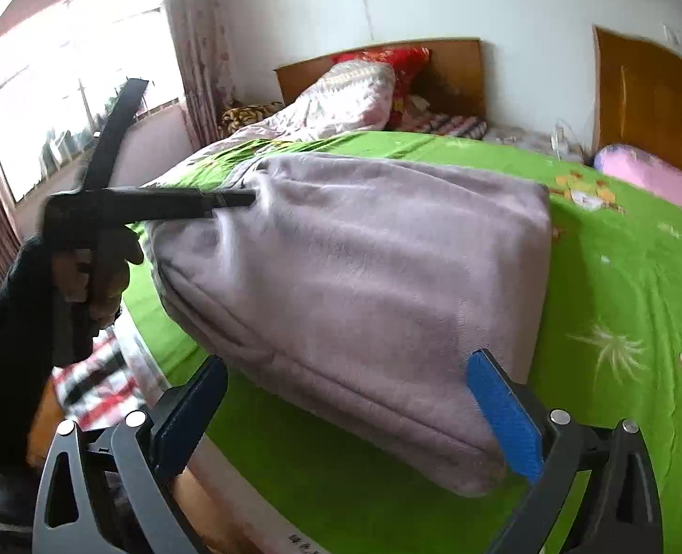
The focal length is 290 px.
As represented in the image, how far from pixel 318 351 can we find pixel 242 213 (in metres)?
0.134

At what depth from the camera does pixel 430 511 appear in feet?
0.331

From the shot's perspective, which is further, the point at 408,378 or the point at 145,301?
the point at 145,301

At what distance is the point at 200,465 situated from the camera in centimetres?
13.3

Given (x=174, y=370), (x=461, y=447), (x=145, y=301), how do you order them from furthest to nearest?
(x=145, y=301), (x=174, y=370), (x=461, y=447)

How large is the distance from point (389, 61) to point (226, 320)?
1535mm

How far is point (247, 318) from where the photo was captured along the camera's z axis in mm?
149

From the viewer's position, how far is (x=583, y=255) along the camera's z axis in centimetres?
20.6

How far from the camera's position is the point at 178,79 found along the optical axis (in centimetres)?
158.1

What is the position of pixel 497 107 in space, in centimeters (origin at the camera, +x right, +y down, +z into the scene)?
(82.3, -90.5, 118.9)

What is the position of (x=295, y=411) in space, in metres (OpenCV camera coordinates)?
(-0.027, 0.079, 0.158)

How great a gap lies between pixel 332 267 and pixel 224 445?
0.420ft

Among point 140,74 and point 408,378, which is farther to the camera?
point 140,74

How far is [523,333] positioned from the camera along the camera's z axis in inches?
5.00

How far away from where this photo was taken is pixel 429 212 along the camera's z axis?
0.642 feet

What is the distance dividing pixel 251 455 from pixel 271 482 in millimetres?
21

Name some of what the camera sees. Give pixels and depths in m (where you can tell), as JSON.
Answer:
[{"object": "window", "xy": [64, 83]}, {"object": "green bed sheet", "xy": [605, 295]}, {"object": "pink pillow", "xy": [652, 177]}, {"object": "wooden door", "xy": [652, 102]}, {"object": "wooden headboard", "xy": [454, 64], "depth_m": 1.142}, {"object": "pale lilac pants", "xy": [360, 267], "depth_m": 0.164}]

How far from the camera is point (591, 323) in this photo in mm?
154
